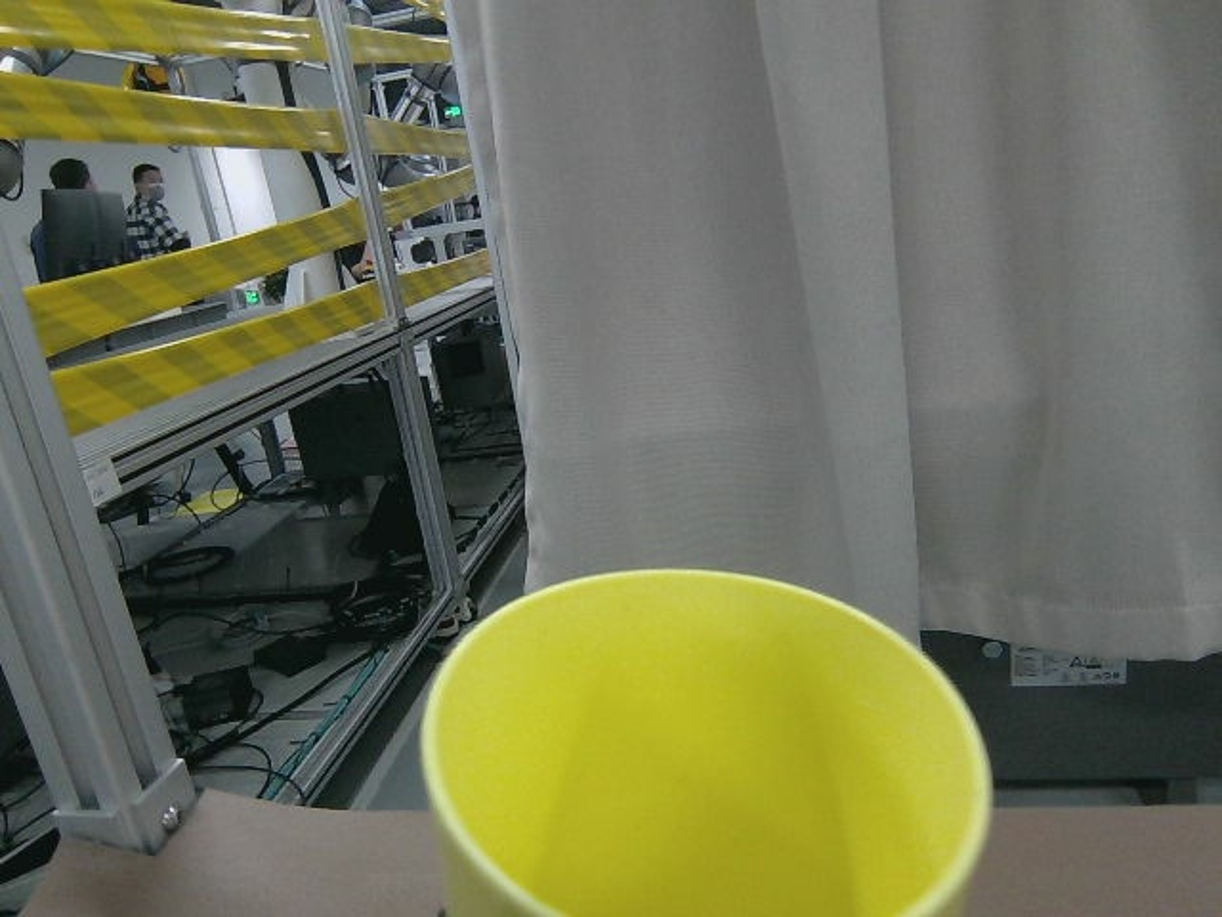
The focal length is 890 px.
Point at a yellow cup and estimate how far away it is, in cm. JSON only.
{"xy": [659, 744], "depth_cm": 16.4}
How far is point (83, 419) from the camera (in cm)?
117.4
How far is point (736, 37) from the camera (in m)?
0.778
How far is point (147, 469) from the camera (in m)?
1.253
